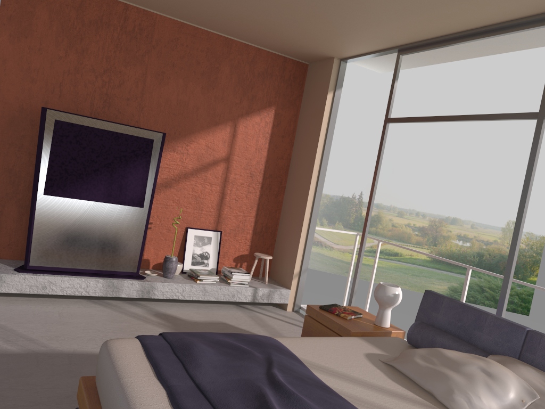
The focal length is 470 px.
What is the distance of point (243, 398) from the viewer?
2088mm

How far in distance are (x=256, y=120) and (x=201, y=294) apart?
7.40 feet

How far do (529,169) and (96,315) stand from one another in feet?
12.9

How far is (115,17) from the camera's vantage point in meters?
5.03

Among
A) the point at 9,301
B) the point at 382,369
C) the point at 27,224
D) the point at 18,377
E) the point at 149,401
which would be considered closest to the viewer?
the point at 149,401

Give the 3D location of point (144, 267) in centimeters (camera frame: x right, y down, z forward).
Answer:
(-150, 74, 553)

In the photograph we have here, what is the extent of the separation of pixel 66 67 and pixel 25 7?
2.12 ft

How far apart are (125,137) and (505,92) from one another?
67.4 feet

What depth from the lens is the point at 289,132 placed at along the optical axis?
6.20 m

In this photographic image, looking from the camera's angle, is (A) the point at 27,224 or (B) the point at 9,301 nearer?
(B) the point at 9,301

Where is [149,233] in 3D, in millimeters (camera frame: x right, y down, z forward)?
(-1432, 339, 5510)

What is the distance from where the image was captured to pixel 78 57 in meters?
4.91

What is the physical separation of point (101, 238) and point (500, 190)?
66.5ft

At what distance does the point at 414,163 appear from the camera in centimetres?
2183

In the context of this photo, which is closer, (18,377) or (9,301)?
(18,377)

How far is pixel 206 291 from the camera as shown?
531cm

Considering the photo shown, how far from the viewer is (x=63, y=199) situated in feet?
15.1

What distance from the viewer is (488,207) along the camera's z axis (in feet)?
69.7

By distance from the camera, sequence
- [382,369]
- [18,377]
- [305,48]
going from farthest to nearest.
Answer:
[305,48], [18,377], [382,369]

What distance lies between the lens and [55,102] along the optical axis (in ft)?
16.0

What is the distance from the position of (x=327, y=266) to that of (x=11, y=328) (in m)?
19.5

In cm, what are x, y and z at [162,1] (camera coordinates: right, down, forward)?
(-113, -208, 483)

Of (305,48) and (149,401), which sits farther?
(305,48)
